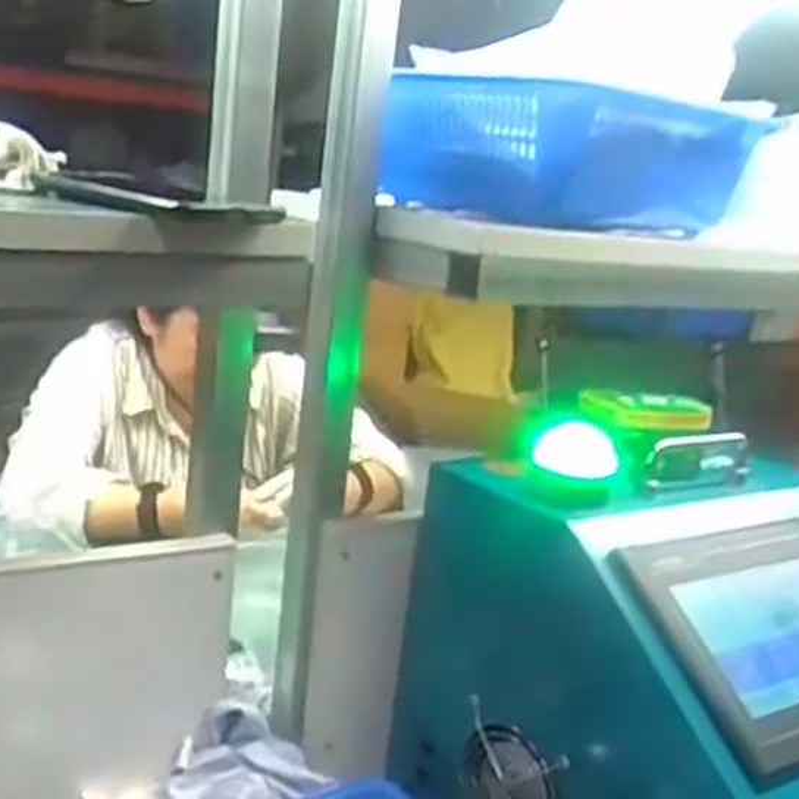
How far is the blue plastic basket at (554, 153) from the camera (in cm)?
84.4
